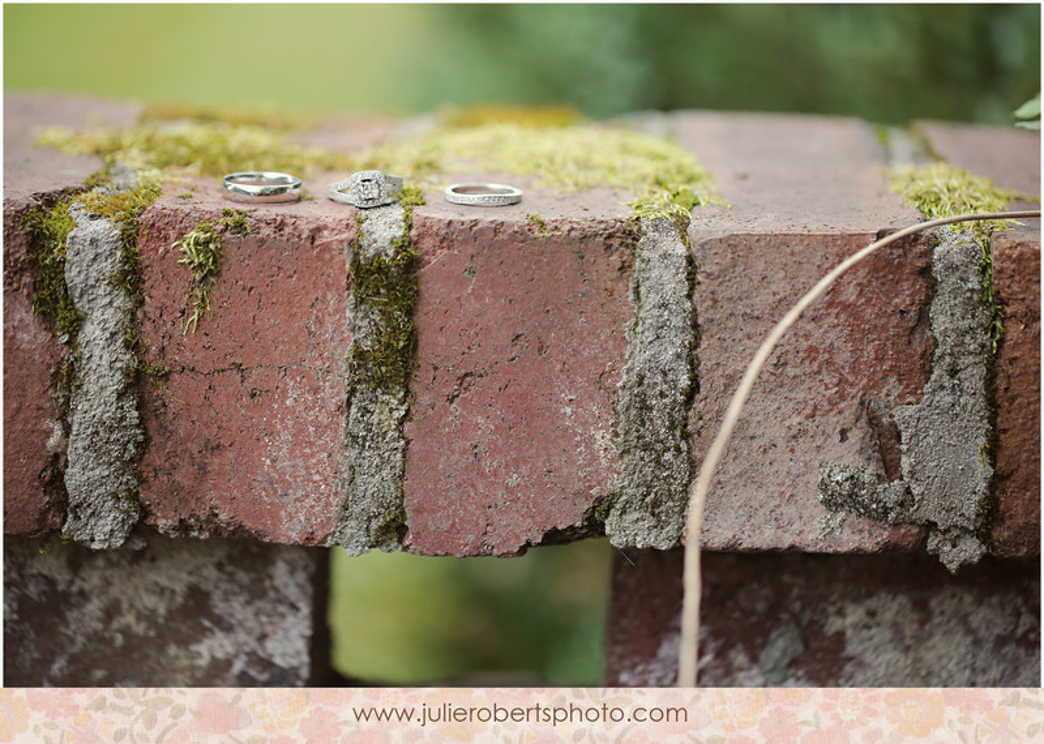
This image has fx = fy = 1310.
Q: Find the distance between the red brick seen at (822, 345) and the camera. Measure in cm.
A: Approx. 35.0cm.
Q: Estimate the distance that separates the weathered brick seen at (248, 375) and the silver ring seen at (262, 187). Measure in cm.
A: Approx. 5.4cm.
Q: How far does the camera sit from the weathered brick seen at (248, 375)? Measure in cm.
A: Approx. 35.6cm.
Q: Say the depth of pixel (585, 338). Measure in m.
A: Approx. 0.352m.
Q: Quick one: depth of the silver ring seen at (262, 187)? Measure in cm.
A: Approx. 36.9cm.
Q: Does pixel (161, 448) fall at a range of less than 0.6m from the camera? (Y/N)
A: Y.
